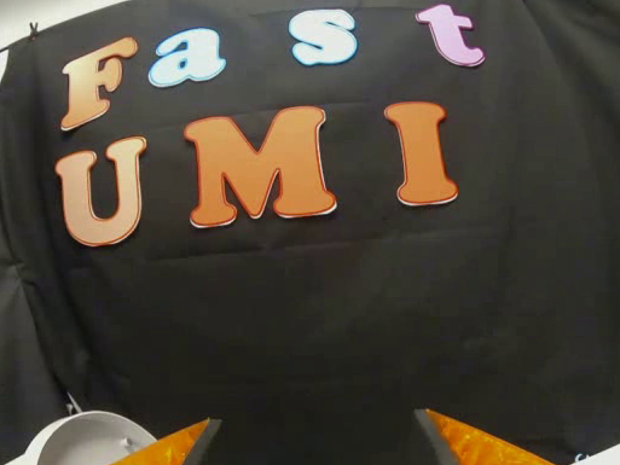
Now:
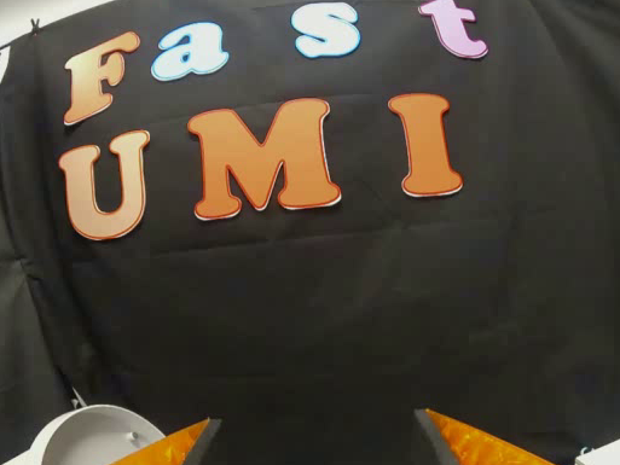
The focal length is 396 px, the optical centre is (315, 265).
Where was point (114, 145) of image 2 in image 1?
[110, 151]
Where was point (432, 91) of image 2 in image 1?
[428, 99]
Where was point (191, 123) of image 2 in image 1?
[188, 130]
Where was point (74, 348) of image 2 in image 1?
[69, 353]
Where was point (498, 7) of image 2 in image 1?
[495, 14]
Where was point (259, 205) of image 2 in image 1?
[254, 213]
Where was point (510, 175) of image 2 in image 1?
[506, 184]
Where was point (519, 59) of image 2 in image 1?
[515, 67]
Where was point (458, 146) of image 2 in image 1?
[453, 155]
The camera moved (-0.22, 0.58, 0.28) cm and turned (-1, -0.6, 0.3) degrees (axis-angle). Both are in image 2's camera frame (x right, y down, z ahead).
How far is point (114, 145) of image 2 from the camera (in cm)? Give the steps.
In image 1: (110, 151)
Lens distortion: too large to triangulate
Depth ~ 104.8 cm
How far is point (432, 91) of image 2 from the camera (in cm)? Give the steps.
In image 1: (428, 99)
Lens distortion: too large to triangulate
Depth ~ 100.0 cm
